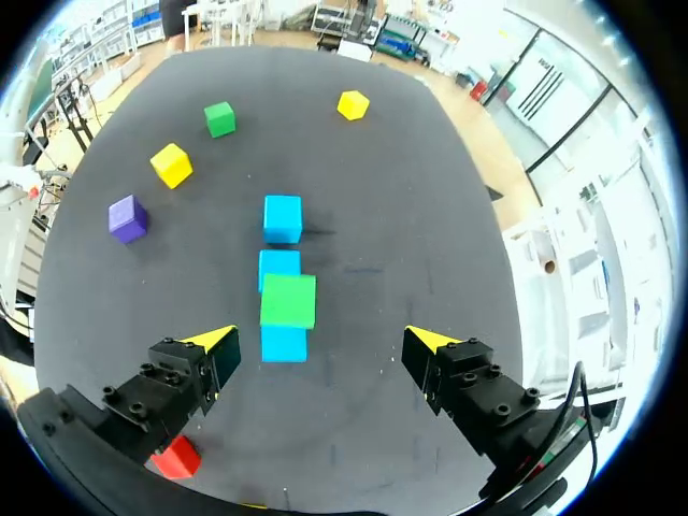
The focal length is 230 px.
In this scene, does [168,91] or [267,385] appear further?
[168,91]

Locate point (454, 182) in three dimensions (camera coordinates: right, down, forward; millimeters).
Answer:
(189, -104, 297)

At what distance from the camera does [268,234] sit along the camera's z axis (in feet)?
0.594

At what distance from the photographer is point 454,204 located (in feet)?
0.906

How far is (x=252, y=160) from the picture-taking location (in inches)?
8.81

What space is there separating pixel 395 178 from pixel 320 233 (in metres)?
0.127

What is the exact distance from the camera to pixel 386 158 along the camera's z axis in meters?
0.274

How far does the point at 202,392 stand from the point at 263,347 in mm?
75

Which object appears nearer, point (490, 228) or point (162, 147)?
point (162, 147)

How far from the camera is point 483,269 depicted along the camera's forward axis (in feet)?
0.814

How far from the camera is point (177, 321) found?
15.0 centimetres

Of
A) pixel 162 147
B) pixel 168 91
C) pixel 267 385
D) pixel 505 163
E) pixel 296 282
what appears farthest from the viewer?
pixel 505 163

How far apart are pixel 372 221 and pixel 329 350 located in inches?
5.21

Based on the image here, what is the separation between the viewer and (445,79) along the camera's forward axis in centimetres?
279.2

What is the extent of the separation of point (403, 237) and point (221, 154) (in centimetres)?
22.1

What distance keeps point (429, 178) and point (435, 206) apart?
0.047 meters

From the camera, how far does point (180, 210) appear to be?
0.184 metres

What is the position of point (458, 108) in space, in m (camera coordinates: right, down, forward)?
(1.763, -1.954, 2.284)

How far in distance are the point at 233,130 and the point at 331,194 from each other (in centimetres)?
14.9

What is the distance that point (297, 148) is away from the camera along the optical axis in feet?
0.801

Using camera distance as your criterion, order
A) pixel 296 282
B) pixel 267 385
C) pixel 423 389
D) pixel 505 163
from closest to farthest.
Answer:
pixel 423 389 < pixel 296 282 < pixel 267 385 < pixel 505 163

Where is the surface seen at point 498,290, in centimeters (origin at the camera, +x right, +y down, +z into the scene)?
(22.9, 5.5, 24.3)

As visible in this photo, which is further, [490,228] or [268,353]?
[490,228]
